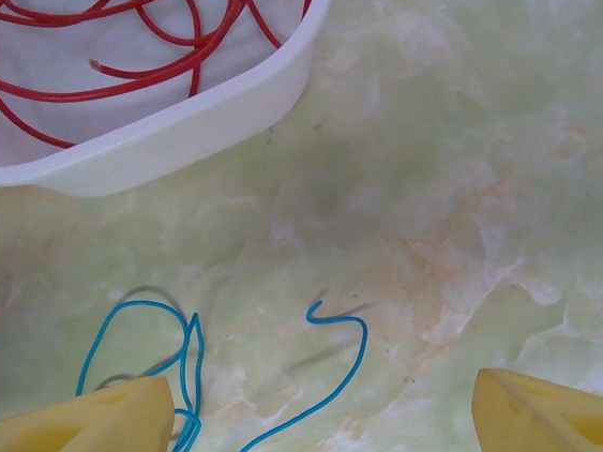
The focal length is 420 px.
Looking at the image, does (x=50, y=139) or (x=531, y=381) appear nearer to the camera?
(x=531, y=381)

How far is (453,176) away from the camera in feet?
0.628

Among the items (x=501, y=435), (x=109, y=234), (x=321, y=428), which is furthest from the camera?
(x=109, y=234)

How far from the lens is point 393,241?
18.8 centimetres

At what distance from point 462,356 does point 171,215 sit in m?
0.145

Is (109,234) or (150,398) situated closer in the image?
(150,398)

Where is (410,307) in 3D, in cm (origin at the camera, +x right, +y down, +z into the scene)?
(4.8, 3.6, 18.2)

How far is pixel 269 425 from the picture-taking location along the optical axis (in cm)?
17.7

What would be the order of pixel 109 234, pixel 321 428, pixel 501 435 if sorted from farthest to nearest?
pixel 109 234, pixel 321 428, pixel 501 435

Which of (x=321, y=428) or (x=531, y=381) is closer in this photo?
(x=531, y=381)

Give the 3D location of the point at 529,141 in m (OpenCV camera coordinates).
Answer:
(0.107, -0.040, 0.192)

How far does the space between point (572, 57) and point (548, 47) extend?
12 mm

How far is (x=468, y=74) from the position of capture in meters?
0.200

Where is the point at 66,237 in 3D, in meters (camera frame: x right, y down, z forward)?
(-0.110, 0.005, 0.198)

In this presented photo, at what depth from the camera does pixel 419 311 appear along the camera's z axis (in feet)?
0.595

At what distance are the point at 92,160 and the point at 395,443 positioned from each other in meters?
0.160

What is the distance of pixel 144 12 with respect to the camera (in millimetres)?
208

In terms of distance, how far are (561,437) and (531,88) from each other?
18.3 centimetres

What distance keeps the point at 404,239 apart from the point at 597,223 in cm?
8.8

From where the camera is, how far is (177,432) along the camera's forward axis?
178 millimetres

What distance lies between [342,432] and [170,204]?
0.418 ft

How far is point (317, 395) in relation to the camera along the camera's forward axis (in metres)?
0.178

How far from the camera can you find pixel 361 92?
20.2 cm
